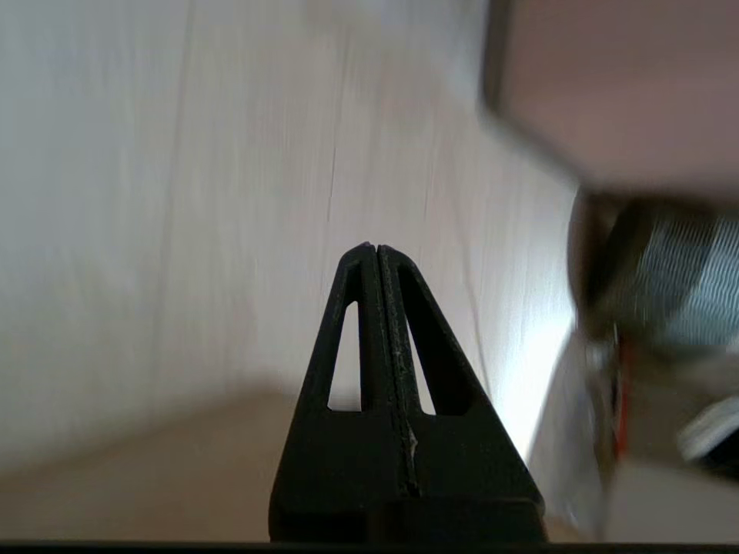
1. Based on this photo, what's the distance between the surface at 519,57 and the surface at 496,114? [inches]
About 2.5 inches apart.
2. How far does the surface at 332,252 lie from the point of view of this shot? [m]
I'd estimate 0.438 meters.
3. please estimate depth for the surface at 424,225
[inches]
It's about 20.4 inches away.
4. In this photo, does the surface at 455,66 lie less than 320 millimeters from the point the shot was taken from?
No.
